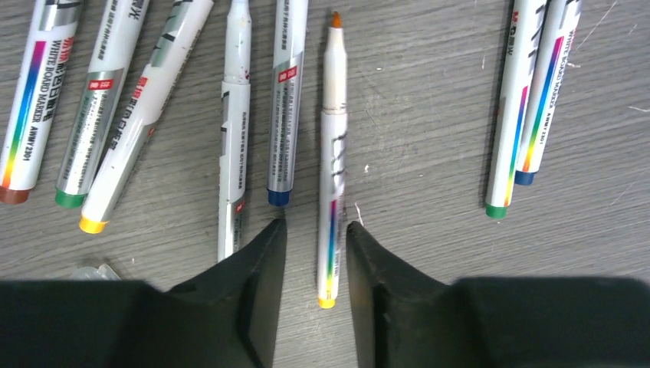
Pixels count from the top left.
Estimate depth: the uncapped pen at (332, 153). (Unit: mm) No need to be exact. 136 mm
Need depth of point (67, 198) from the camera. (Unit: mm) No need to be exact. 121 mm
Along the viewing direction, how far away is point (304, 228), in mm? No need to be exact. 155 mm
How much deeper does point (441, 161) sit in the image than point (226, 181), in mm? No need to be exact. 21 mm
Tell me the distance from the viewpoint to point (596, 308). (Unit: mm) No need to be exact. 32 mm
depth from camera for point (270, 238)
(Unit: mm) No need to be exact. 118 mm
